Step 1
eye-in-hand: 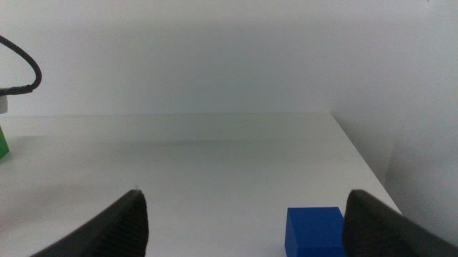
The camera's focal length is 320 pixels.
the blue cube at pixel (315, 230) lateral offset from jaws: right 7 cm
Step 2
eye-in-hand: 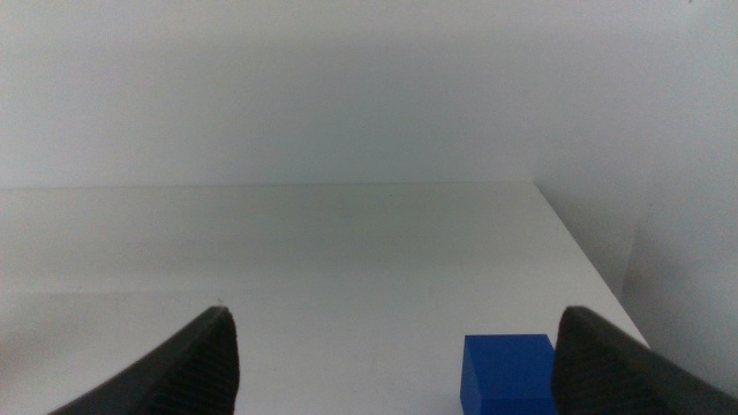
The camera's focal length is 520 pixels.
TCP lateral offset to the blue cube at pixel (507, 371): right 7 cm
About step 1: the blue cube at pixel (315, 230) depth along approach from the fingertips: 13 cm
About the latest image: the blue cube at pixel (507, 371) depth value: 28 cm
